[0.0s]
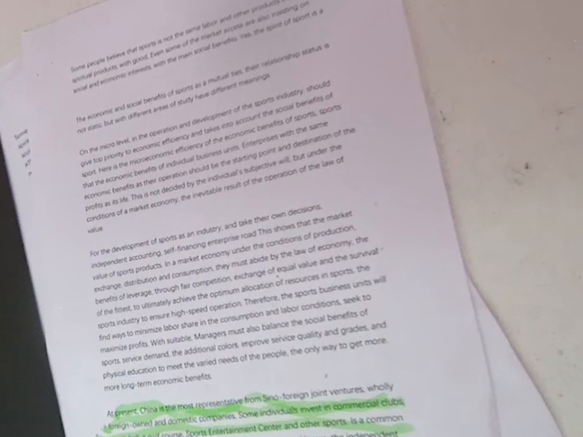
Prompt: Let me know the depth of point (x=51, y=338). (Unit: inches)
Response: 11.4 inches

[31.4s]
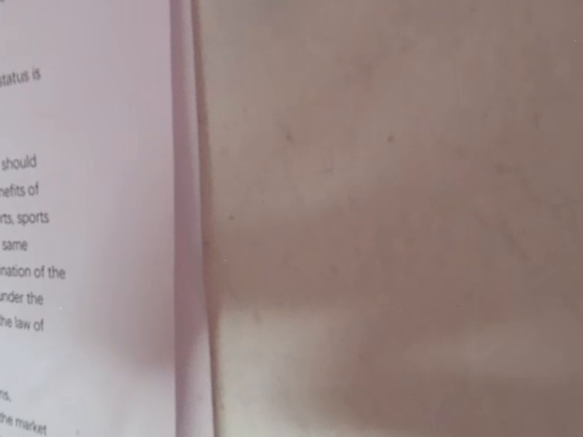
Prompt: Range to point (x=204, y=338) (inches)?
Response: 4.8 inches

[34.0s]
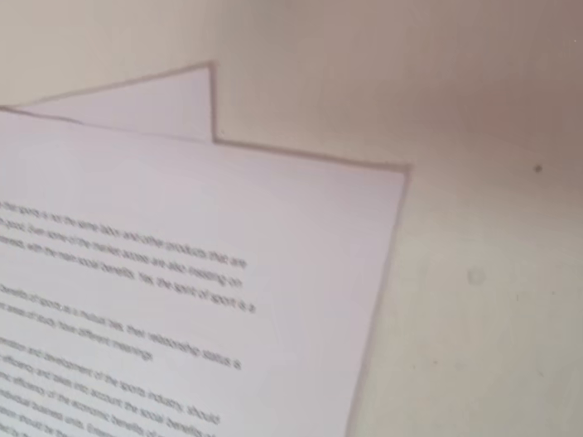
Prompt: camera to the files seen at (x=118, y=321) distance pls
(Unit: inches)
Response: 7.8 inches

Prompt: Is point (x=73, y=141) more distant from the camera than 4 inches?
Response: yes

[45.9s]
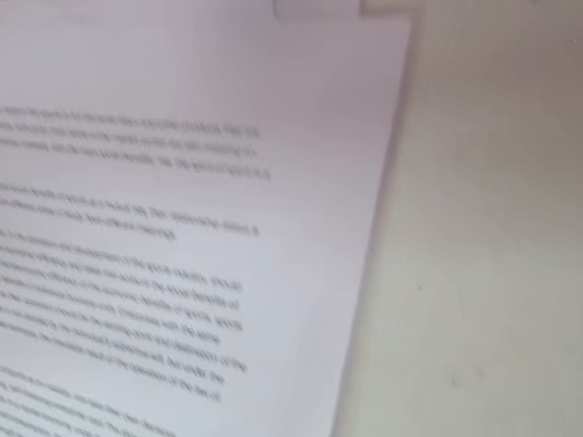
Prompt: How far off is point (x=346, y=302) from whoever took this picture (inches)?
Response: 7.7 inches

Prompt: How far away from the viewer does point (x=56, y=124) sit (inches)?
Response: 8.6 inches

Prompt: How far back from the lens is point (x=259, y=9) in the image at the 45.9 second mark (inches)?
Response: 8.0 inches

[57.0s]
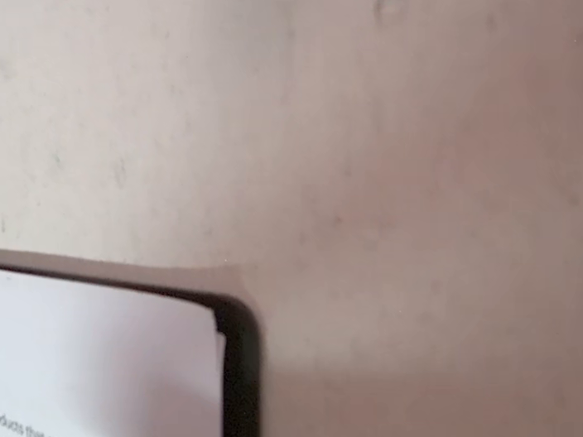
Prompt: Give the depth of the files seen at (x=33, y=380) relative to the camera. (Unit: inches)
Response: 4.6 inches

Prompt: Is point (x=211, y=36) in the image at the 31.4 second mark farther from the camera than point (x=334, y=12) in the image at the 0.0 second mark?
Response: no

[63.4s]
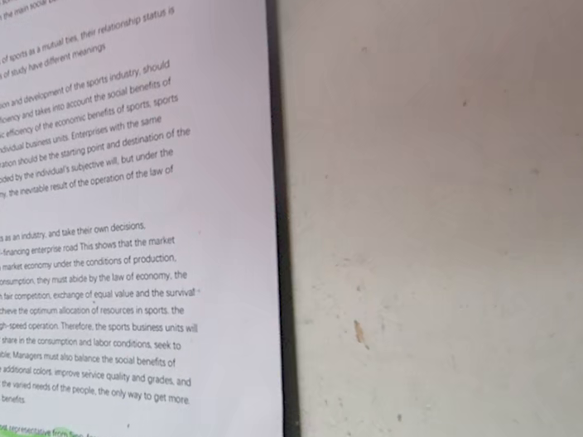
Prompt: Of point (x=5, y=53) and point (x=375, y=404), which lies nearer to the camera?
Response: point (x=375, y=404)

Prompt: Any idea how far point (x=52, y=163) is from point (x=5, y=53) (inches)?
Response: 2.2 inches

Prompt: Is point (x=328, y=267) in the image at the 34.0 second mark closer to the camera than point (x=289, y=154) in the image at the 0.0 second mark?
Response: yes

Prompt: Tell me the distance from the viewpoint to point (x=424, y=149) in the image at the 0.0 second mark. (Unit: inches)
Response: 11.7 inches

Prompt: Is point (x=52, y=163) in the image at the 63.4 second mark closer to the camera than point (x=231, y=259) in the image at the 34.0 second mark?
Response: no

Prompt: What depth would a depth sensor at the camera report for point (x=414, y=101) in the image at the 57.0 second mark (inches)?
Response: 3.1 inches

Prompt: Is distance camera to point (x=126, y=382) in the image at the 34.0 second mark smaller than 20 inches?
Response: yes

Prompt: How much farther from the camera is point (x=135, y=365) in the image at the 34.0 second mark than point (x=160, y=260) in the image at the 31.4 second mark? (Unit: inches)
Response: 2.9 inches

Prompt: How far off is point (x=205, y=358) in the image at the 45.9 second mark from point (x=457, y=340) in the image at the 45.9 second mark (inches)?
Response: 3.2 inches

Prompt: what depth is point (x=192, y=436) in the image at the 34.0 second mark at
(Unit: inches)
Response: 7.5 inches

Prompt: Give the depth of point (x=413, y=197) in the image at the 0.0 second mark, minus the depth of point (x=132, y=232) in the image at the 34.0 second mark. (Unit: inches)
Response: 3.6 inches

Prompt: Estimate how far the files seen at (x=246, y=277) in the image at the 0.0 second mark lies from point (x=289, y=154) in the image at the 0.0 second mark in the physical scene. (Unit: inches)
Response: 2.5 inches

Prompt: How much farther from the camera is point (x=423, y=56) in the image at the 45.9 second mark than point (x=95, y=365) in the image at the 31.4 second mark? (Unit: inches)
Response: 2.6 inches

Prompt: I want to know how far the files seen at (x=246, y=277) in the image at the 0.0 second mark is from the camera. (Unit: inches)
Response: 11.5 inches

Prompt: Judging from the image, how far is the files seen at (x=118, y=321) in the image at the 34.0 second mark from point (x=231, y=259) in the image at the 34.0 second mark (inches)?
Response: 1.9 inches

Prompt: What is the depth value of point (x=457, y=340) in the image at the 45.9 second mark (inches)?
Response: 7.5 inches

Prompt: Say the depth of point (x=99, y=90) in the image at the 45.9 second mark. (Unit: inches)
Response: 8.5 inches

